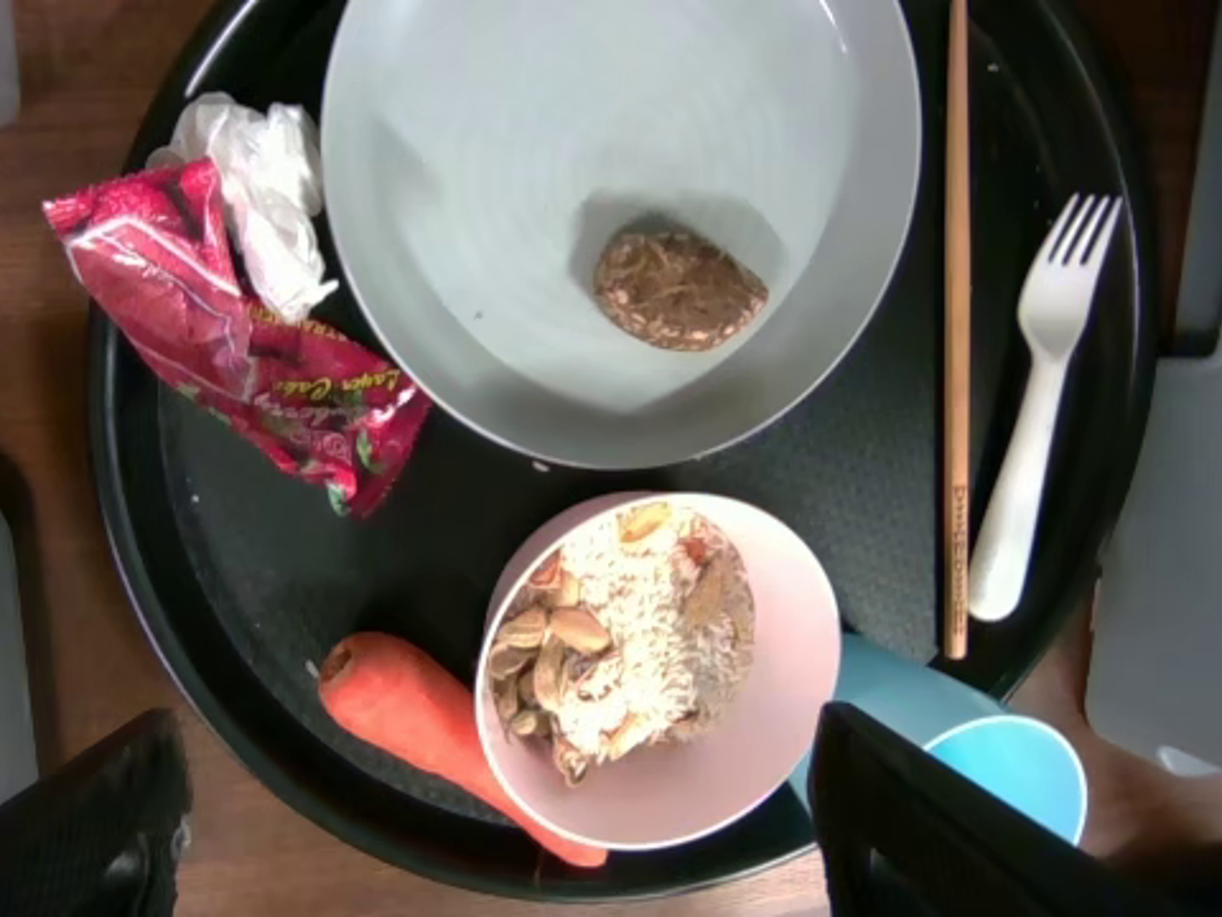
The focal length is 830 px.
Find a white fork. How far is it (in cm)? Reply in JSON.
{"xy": [1060, 284], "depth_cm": 29.6}
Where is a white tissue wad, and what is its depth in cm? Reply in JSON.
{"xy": [258, 143], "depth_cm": 21.4}
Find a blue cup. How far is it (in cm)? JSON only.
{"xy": [999, 747], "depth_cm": 27.1}
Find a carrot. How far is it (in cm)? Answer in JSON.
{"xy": [393, 699], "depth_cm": 25.4}
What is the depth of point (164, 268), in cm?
21.5
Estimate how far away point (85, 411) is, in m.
0.23
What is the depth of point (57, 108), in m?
0.23
